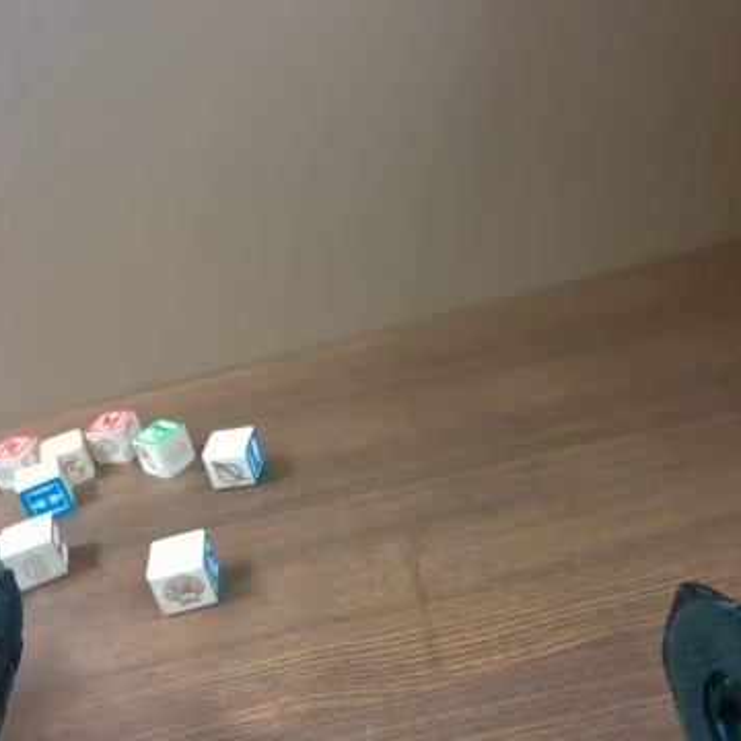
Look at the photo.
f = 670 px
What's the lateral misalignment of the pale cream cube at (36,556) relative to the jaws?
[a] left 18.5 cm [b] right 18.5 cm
a

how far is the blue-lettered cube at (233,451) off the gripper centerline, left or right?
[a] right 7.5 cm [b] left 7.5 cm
b

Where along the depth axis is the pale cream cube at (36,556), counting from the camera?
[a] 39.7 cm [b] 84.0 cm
a

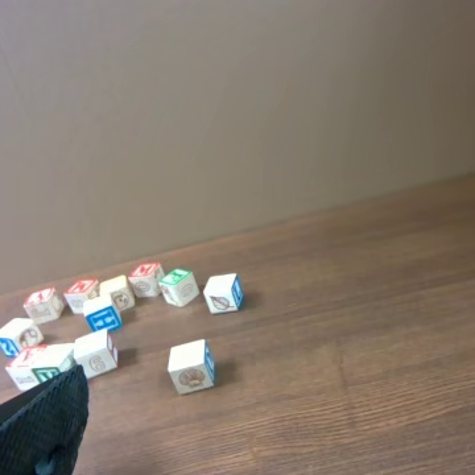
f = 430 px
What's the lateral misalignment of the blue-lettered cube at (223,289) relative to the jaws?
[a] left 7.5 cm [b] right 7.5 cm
a

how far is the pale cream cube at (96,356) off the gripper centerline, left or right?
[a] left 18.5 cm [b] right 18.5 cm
a

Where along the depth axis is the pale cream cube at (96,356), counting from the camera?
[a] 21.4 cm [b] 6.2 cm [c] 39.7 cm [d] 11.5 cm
c

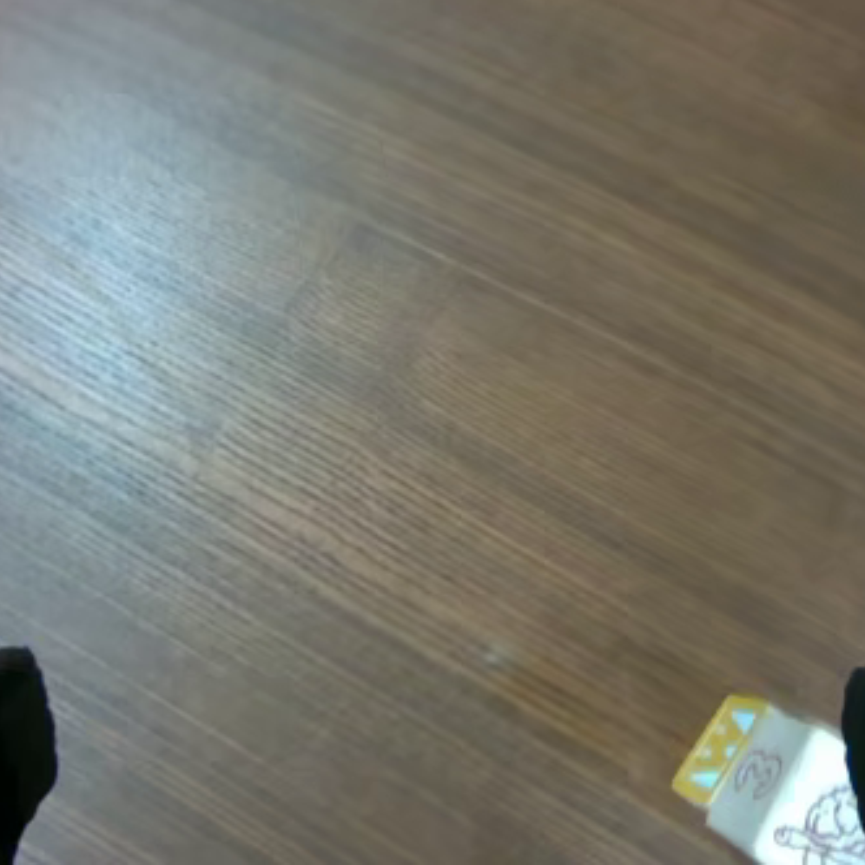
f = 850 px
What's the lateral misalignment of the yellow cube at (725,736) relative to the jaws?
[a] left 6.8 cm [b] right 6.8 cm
b

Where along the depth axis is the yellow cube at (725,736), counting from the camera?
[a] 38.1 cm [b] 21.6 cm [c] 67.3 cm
b

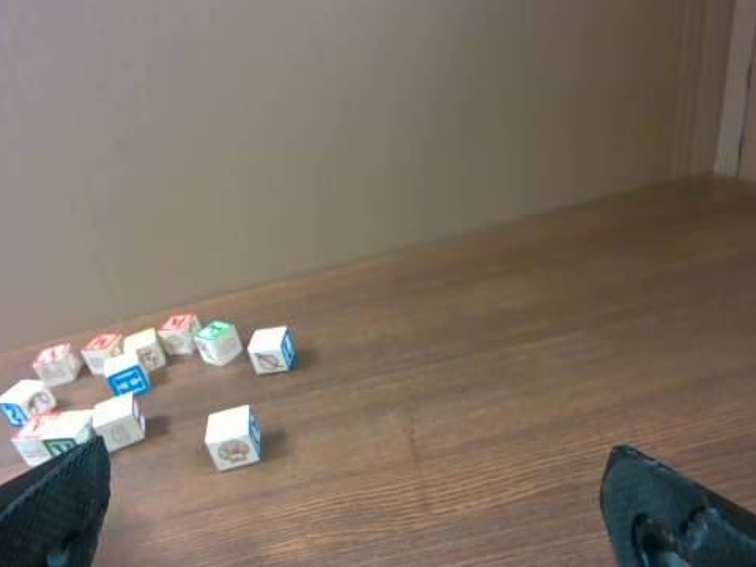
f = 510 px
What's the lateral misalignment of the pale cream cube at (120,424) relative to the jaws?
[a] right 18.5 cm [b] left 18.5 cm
b

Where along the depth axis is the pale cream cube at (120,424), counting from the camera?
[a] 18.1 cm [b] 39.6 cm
b

